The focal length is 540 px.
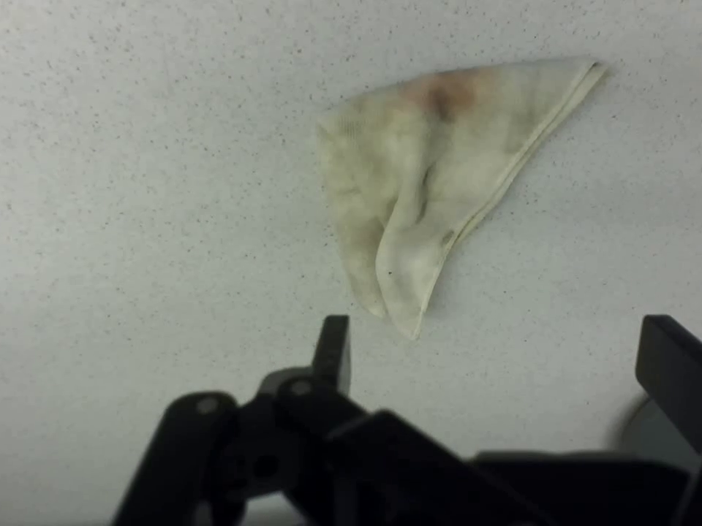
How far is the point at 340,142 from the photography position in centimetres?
39.0

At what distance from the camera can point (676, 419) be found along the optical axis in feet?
0.429

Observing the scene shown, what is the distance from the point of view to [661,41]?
1.179 ft

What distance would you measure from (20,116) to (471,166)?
313mm

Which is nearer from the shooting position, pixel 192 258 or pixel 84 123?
pixel 84 123

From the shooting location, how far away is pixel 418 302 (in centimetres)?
46.4

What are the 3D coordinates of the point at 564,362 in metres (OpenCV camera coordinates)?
(0.217, 0.102, 0.533)

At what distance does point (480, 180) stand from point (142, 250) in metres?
0.270

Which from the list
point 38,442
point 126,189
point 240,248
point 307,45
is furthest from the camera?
point 38,442

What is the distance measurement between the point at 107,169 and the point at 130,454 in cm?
32.1

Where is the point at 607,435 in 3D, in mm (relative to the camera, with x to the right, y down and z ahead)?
(302, 203, 612)

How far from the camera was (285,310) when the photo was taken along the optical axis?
18.74 inches

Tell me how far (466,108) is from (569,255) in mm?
170

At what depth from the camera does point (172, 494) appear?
0.286ft

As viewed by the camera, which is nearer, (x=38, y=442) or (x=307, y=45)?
(x=307, y=45)

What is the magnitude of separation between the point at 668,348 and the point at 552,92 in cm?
28.3

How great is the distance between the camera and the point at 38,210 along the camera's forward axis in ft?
1.355

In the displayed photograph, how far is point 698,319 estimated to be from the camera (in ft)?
1.671

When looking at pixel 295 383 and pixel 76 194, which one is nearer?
pixel 295 383

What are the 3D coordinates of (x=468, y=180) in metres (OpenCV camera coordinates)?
(0.090, -0.064, 0.406)

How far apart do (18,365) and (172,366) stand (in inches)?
5.08

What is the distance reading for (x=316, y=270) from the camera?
454 mm

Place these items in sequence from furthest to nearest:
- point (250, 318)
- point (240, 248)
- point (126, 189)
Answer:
point (250, 318) → point (240, 248) → point (126, 189)
